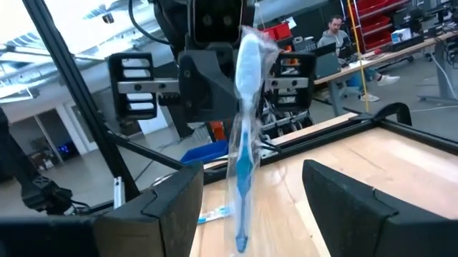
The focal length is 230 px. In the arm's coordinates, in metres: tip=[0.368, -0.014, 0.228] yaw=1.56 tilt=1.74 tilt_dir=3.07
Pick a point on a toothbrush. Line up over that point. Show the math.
Toothbrush: at (242, 164)
Going straight down, the gripper lands: below the image
Gap right in the image ≈ -0.006 m
Gap up in the image ≈ 0.032 m
Image right, in the arm's axes = (cos(yaw), sin(yaw)) = (cos(1.56), sin(1.56)) = (0.011, 1.000)
Image up, in the arm's axes = (-sin(yaw), cos(yaw)) = (-1.000, 0.011)
Move = gap right * image right + gap up * image up = -0.006 * (0.011, 1.000) + 0.032 * (-1.000, 0.011) = (-0.032, -0.006) m
New position = tip + move = (0.368, -0.014) + (-0.032, -0.006) = (0.336, -0.020) m
Distance to move = sqrt((-0.032)^2 + (-0.006)^2) = 0.033 m
Lined up already (within 0.02 m)? 0.033 >= 0.02, so no
